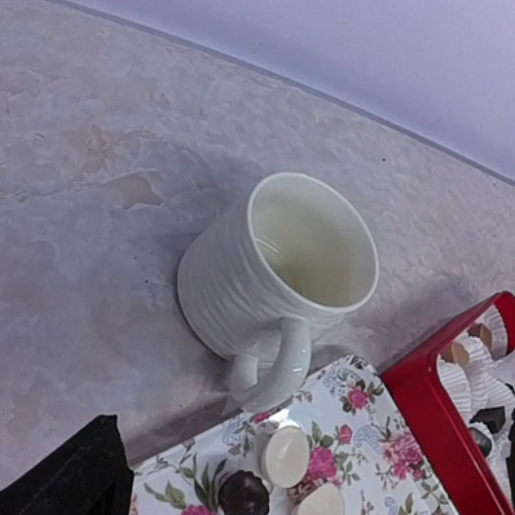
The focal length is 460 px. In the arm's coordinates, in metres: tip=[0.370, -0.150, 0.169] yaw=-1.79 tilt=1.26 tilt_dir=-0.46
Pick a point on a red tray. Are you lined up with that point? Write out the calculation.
Red tray: pixel (435, 422)
Where the gripper would land if lowered straight down: (135, 490)
Offset right in the image ≈ 0.188 m
Offset up in the image ≈ 0.058 m
Image right, in the arm's axes = (cos(yaw), sin(yaw)) = (cos(-1.79), sin(-1.79)) = (-0.217, -0.976)
Image up, in the arm's axes = (-sin(yaw), cos(yaw)) = (0.976, -0.217)
Move = offset right × image right + offset up × image up = 0.188 × (-0.217, -0.976) + 0.058 × (0.976, -0.217) = (0.016, -0.196) m
Goal = tip + move = (0.370, -0.150) + (0.016, -0.196) = (0.386, -0.346) m
Length of the move = √(0.016² + (-0.196)²) = 0.197 m
Lined up (within 0.02 m)? 0.197 ≥ 0.02, so no
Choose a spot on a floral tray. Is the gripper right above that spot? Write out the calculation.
Floral tray: pixel (366, 452)
Where the gripper would land if lowered straight down: (135, 490)
Offset right in the image ≈ 0.154 m
Offset up in the image ≈ 0.044 m
Image right, in the arm's axes = (cos(yaw), sin(yaw)) = (cos(-1.79), sin(-1.79)) = (-0.217, -0.976)
Image up, in the arm's axes = (-sin(yaw), cos(yaw)) = (0.976, -0.217)
Move = offset right × image right + offset up × image up = 0.154 × (-0.217, -0.976) + 0.044 × (0.976, -0.217) = (0.010, -0.160) m
Goal = tip + move = (0.370, -0.150) + (0.010, -0.160) = (0.380, -0.310) m
Length of the move = √(0.010² + (-0.160)²) = 0.160 m
Lined up (within 0.02 m)? 0.160 ≥ 0.02, so no
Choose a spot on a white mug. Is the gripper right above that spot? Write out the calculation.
White mug: pixel (286, 262)
Where the gripper would land if lowered straight down: (135, 490)
Offset right in the image ≈ 0.071 m
Offset up in the image ≈ 0.158 m
Image right, in the arm's axes = (cos(yaw), sin(yaw)) = (cos(-1.79), sin(-1.79)) = (-0.217, -0.976)
Image up, in the arm's axes = (-sin(yaw), cos(yaw)) = (0.976, -0.217)
Move = offset right × image right + offset up × image up = 0.071 × (-0.217, -0.976) + 0.158 × (0.976, -0.217) = (0.139, -0.104) m
Goal = tip + move = (0.370, -0.150) + (0.139, -0.104) = (0.509, -0.254) m
Length of the move = √(0.139² + (-0.104)²) = 0.174 m
Lined up (within 0.02 m)? 0.174 ≥ 0.02, so no
